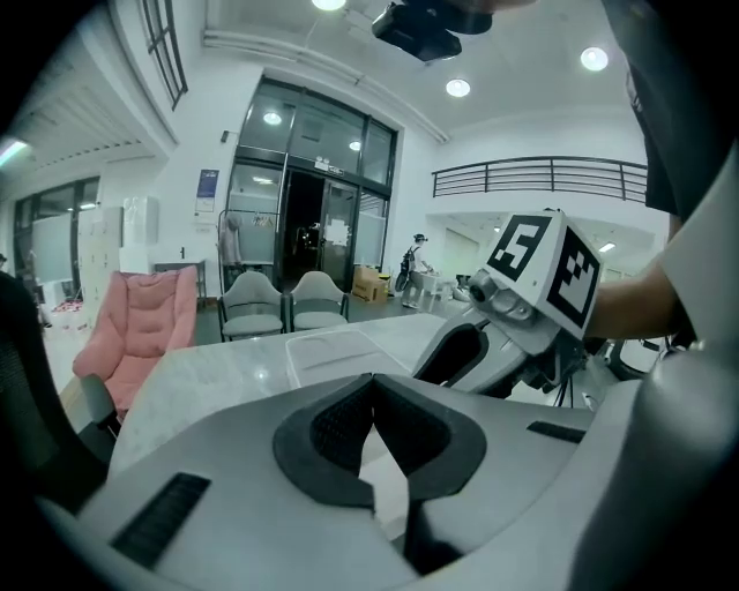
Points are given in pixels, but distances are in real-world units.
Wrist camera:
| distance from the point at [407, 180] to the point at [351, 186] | 1.61 m |
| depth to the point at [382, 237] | 4.68 m |
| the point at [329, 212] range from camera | 3.61 m |
